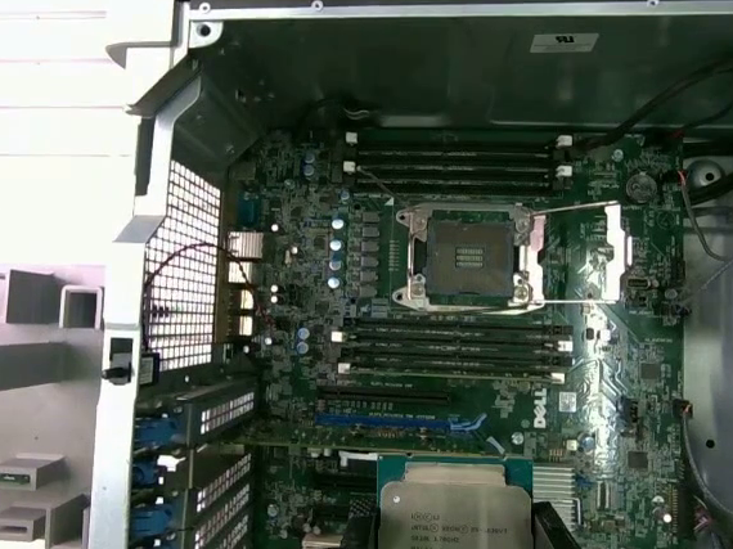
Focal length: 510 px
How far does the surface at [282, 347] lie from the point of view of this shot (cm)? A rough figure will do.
35 cm
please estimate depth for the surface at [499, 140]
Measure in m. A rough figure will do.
0.35 m
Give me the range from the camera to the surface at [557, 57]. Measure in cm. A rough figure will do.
25 cm
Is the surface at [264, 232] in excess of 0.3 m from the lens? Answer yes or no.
Yes
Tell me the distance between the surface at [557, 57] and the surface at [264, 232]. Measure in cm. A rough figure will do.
21 cm
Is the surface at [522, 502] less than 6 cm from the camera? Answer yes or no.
No
